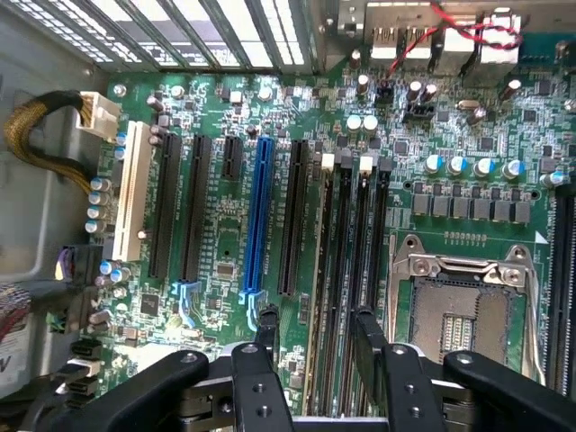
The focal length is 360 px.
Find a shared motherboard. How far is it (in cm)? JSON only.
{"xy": [317, 197], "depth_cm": 20.8}
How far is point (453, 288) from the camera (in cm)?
19.1
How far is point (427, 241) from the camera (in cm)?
19.6
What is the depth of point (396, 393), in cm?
8.3
